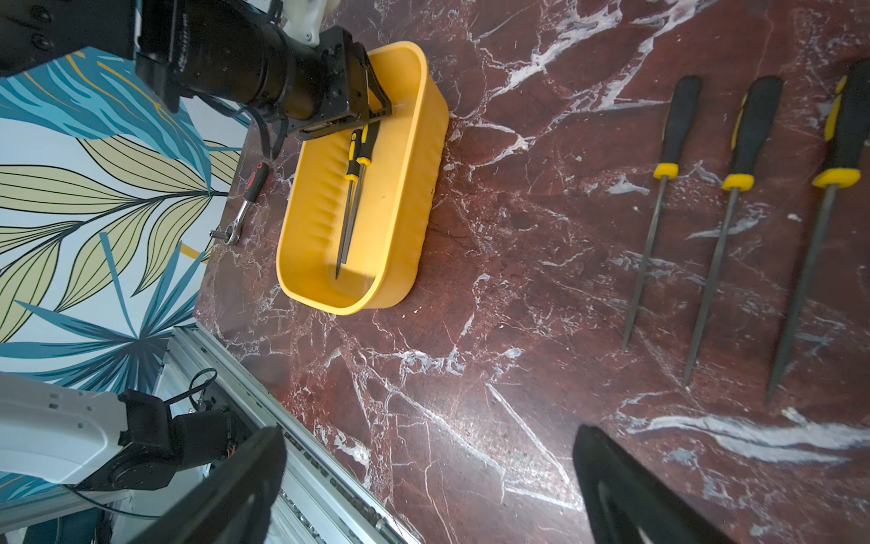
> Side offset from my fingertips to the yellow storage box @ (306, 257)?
15 centimetres to the left
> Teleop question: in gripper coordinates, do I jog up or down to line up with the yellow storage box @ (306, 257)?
down
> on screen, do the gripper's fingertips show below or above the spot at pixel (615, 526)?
above
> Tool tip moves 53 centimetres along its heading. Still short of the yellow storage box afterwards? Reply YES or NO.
NO
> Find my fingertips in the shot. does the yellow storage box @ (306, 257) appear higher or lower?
higher
